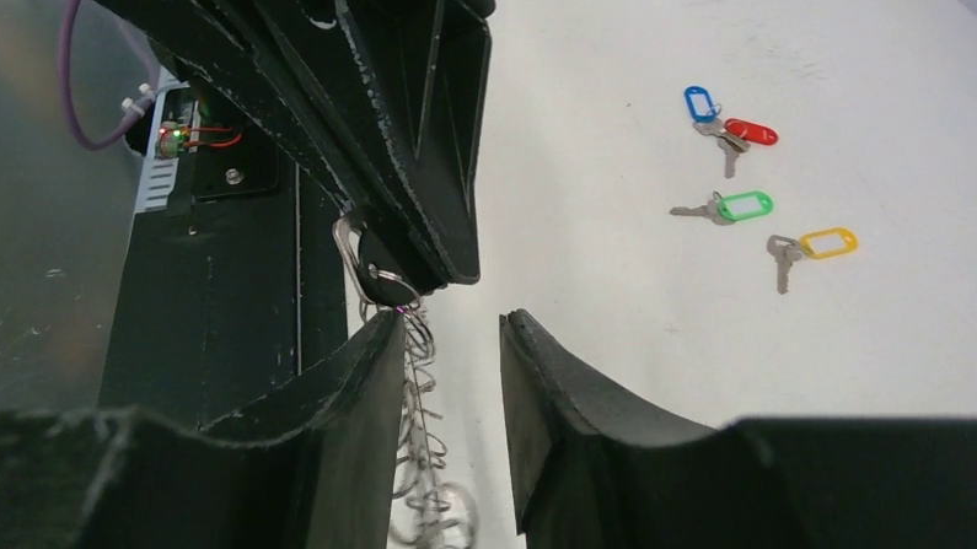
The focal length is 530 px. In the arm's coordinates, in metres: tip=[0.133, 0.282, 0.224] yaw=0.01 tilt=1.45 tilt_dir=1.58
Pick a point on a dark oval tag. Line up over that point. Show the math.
Dark oval tag: pixel (375, 274)
Spot straight below the gripper: (454, 471)
Error right in the picture ≈ -0.020 m
Error up in the picture ≈ 0.005 m
Picture right, in the arm's axes = (cos(yaw), sin(yaw)) = (cos(0.01), sin(0.01)) = (1.000, 0.010)
Picture up, in the arm's axes = (-sin(yaw), cos(yaw)) = (-0.010, 1.000)
Move = error right × picture right + error up × picture up = -0.020 × (1.000, 0.010) + 0.005 × (-0.010, 1.000) = (-0.020, 0.005) m
New position = tip + move = (0.133, 0.282) + (-0.020, 0.005) = (0.113, 0.287) m
Distance to move = √((-0.020)² + 0.005²) = 0.021 m
Lined up to begin with (within 0.02 m)? 0.021 ≥ 0.02, so no
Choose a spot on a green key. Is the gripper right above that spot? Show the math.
Green key: pixel (744, 205)
Spot straight below the gripper: (454, 471)
Error right in the picture ≈ 0.241 m
Error up in the picture ≈ 0.209 m
Picture right, in the arm's axes = (cos(yaw), sin(yaw)) = (cos(0.01), sin(0.01)) = (1.000, 0.010)
Picture up, in the arm's axes = (-sin(yaw), cos(yaw)) = (-0.010, 1.000)
Move = error right × picture right + error up × picture up = 0.241 × (1.000, 0.010) + 0.209 × (-0.010, 1.000) = (0.239, 0.211) m
New position = tip + move = (0.133, 0.282) + (0.239, 0.211) = (0.372, 0.493) m
Distance to move = √(0.239² + 0.211²) = 0.319 m
Lined up (within 0.02 m)? 0.319 ≥ 0.02, so no
